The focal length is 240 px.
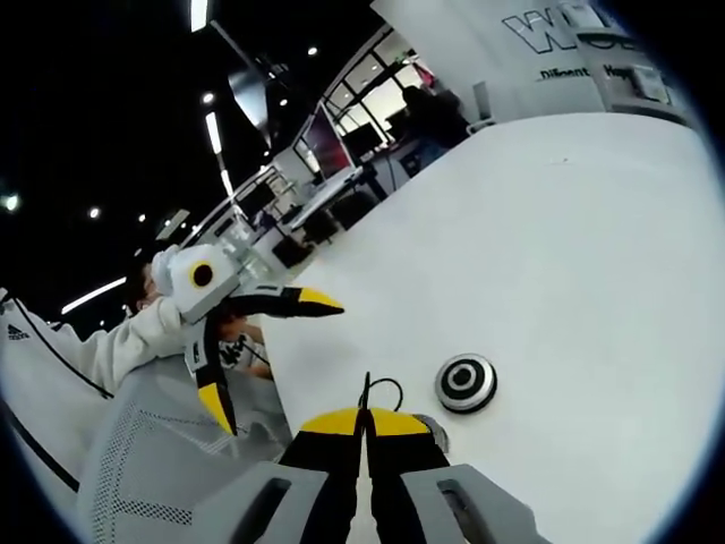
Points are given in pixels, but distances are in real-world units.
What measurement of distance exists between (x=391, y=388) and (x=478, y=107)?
7.549 ft

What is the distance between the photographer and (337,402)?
0.703 feet

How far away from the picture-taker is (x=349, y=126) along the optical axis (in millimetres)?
3282

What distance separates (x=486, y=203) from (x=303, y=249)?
3.267 m

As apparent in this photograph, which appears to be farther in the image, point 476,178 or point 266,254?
point 266,254

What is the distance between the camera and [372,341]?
253 millimetres

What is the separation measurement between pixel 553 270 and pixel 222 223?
536.7 cm

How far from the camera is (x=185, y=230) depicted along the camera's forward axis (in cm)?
396.6

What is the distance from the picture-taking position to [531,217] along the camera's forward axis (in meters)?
0.237

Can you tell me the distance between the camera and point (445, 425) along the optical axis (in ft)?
0.464

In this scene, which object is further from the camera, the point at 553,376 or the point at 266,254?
the point at 266,254

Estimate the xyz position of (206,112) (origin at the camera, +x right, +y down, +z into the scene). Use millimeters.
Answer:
(-1852, -2060, 1757)

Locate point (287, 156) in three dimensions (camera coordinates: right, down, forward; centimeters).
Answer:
(-162.2, -274.3, 425.5)

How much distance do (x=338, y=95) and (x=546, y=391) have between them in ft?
14.435

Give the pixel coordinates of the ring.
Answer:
(399,392)

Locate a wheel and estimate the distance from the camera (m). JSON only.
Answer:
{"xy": [467, 383], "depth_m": 0.136}

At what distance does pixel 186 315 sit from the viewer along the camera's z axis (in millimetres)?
188

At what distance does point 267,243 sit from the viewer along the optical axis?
3310 millimetres

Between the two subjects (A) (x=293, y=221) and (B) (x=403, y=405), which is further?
(A) (x=293, y=221)
